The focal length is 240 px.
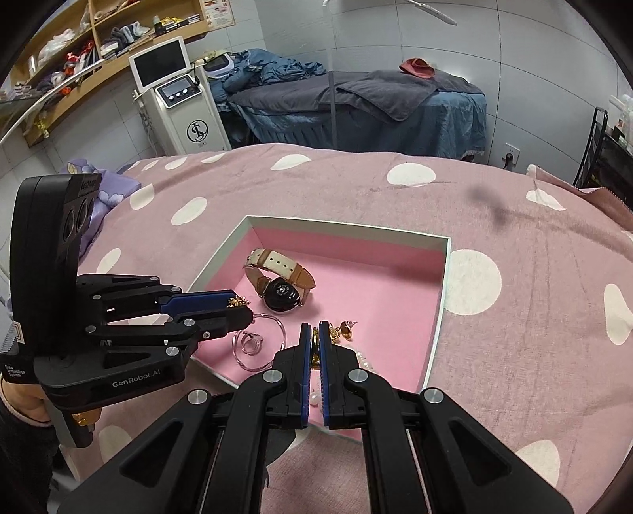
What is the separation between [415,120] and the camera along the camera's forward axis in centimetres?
59.0

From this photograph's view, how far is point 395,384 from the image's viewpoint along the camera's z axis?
150mm

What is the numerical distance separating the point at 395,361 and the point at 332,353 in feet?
0.291

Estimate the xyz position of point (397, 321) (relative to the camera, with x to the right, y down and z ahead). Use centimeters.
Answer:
(6.4, 4.4, 18.1)

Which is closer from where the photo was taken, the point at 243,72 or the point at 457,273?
the point at 457,273

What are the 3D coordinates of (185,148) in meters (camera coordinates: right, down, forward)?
(-0.745, -0.668, 1.118)

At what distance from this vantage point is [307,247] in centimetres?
24.2

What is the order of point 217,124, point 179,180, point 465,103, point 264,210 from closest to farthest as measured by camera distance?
1. point 264,210
2. point 179,180
3. point 465,103
4. point 217,124

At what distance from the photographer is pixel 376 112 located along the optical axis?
615mm

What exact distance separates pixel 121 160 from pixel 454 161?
1.979 meters

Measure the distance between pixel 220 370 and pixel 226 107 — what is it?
6.134 ft

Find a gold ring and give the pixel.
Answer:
(315, 342)

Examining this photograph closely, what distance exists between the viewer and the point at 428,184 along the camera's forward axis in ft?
0.904

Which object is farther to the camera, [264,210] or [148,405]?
[264,210]

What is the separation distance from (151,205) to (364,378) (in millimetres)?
516

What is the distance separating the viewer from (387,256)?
20.4 cm

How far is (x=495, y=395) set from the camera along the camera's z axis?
0.116 m

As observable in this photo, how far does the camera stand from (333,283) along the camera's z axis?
221 millimetres
